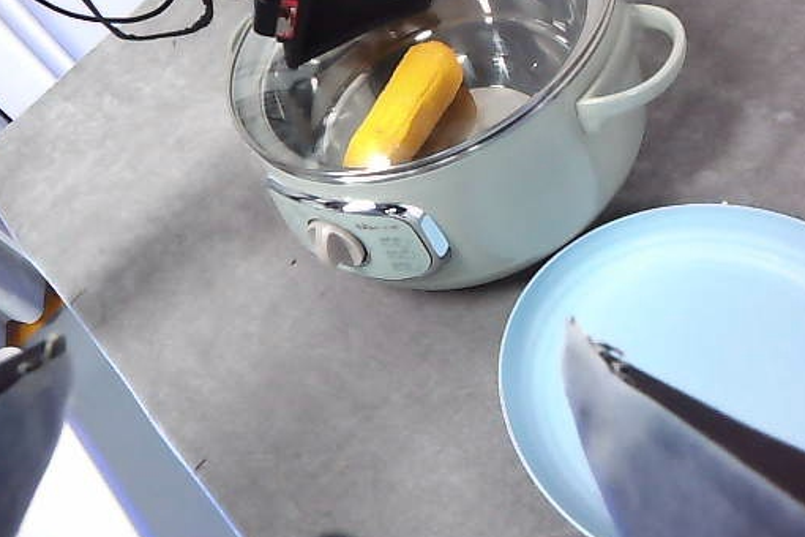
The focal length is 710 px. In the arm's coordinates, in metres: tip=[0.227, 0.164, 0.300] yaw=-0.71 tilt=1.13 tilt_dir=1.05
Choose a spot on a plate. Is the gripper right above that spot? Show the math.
Plate: pixel (690, 364)
Spot straight below the gripper: below the image
Error right in the image ≈ 0.104 m
Error up in the image ≈ 0.123 m
Image right, in the arm's axes = (cos(yaw), sin(yaw)) = (cos(-0.71), sin(-0.71)) = (0.758, -0.652)
Image up, in the arm's axes = (-sin(yaw), cos(yaw)) = (0.652, 0.758)
Move = error right × image right + error up × image up = 0.104 × (0.758, -0.652) + 0.123 × (0.652, 0.758) = (0.159, 0.025) m
Target = tip + move = (0.227, 0.164) + (0.159, 0.025) = (0.386, 0.189) m
Length of the move = √(0.159² + 0.025²) = 0.161 m
Lined up (within 0.02 m)? 0.161 ≥ 0.02, so no
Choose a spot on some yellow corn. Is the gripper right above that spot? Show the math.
Yellow corn: pixel (406, 101)
Spot straight below the gripper: below the image
Error right in the image ≈ -0.015 m
Error up in the image ≈ 0.294 m
Image right, in the arm's axes = (cos(yaw), sin(yaw)) = (cos(-0.71), sin(-0.71)) = (0.758, -0.652)
Image up, in the arm's axes = (-sin(yaw), cos(yaw)) = (0.652, 0.758)
Move = error right × image right + error up × image up = -0.015 × (0.758, -0.652) + 0.294 × (0.652, 0.758) = (0.180, 0.233) m
Target = tip + move = (0.227, 0.164) + (0.180, 0.233) = (0.407, 0.397) m
Length of the move = √(0.180² + 0.233²) = 0.294 m
Lined up (within 0.02 m)? 0.294 ≥ 0.02, so no
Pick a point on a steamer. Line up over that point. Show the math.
Steamer: pixel (469, 179)
Spot straight below the gripper: below the image
Error right in the image ≈ 0.019 m
Error up in the image ≈ 0.185 m
Image right, in the arm's axes = (cos(yaw), sin(yaw)) = (cos(-0.71), sin(-0.71)) = (0.758, -0.652)
Image up, in the arm's axes = (-sin(yaw), cos(yaw)) = (0.652, 0.758)
Move = error right × image right + error up × image up = 0.019 × (0.758, -0.652) + 0.185 × (0.652, 0.758) = (0.135, 0.128) m
Target = tip + move = (0.227, 0.164) + (0.135, 0.128) = (0.362, 0.292) m
Length of the move = √(0.135² + 0.128²) = 0.186 m
Already lined up (within 0.02 m)? 0.186 ≥ 0.02, so no
